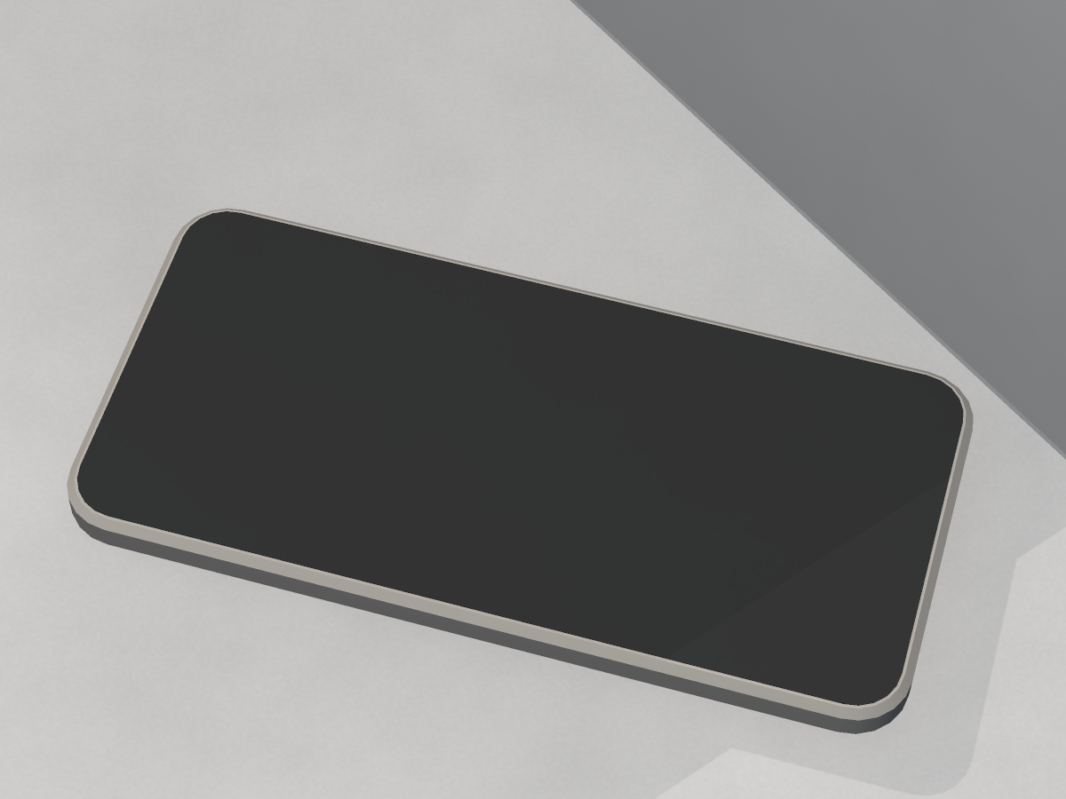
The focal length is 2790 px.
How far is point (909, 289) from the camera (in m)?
1.05
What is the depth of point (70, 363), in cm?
51.6
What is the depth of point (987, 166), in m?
0.96
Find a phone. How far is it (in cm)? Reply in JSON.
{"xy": [531, 467], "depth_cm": 49.4}
